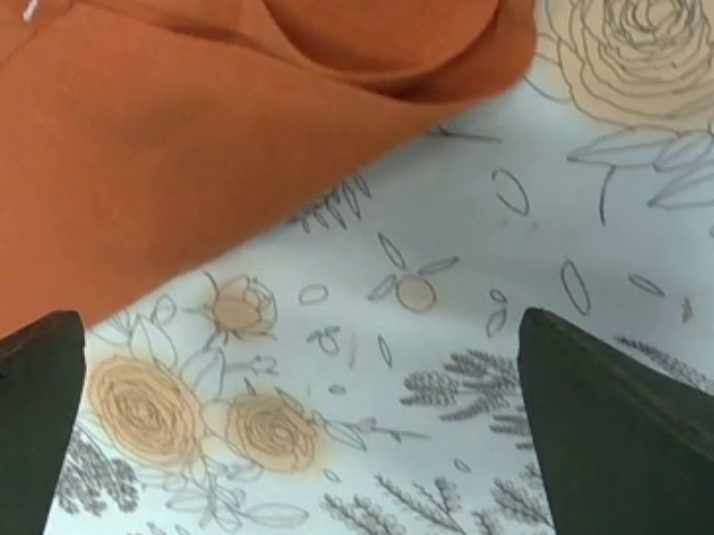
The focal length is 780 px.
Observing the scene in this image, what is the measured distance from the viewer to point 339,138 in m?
0.148

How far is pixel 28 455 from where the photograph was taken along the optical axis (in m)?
0.117

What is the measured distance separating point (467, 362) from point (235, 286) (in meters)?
0.060

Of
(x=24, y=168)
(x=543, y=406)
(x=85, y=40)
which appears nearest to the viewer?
(x=543, y=406)

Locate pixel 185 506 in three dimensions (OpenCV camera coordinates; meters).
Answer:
(-0.053, 0.074, 0.241)

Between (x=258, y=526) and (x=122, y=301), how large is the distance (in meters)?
0.084

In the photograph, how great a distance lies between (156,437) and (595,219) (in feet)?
0.472

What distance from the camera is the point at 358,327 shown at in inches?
7.37

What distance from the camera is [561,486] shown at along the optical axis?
12.9 centimetres

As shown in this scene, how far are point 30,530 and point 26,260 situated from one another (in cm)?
9.5

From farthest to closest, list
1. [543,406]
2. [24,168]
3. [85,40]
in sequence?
[24,168]
[85,40]
[543,406]

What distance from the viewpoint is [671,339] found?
0.534ft

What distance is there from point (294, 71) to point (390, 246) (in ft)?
0.154

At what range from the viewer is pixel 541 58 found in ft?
0.474

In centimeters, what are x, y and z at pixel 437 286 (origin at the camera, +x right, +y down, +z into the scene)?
(1.8, 0.4, 17.5)

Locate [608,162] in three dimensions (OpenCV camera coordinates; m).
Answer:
(0.048, -0.020, 0.150)

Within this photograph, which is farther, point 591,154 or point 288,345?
point 288,345

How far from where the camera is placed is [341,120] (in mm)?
146

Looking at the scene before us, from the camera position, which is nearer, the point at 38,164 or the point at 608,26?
the point at 608,26

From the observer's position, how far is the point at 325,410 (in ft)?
0.666

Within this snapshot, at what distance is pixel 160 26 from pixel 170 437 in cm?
12.5

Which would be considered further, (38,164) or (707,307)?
(38,164)

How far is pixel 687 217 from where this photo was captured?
0.150 m
